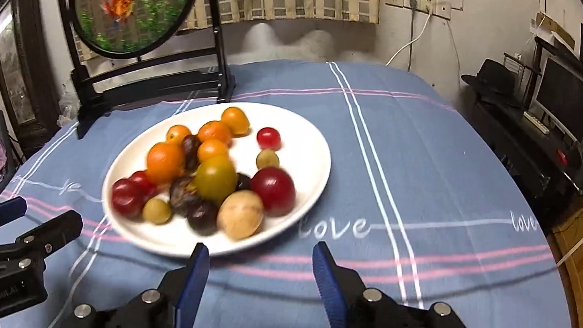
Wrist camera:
Toward the tan speckled fruit near 240,216, the white oval plate near 305,154 must move in the image in this vertical direction: down.
Toward the orange near 166,158, the tan speckled fruit near 240,216 must move in the image in this vertical direction: up.
The cherry tomato near 269,140 reaches the orange near 166,158 after moving, by the camera's directions, 102 mm left, 27 mm down and 59 mm back.
Distance to the camera of the tan speckled fruit near 240,216, compared with the white oval plate near 305,154: closer.
The horizontal direction the white oval plate near 305,154 must move in the image to reach the orange near 166,158 is left.
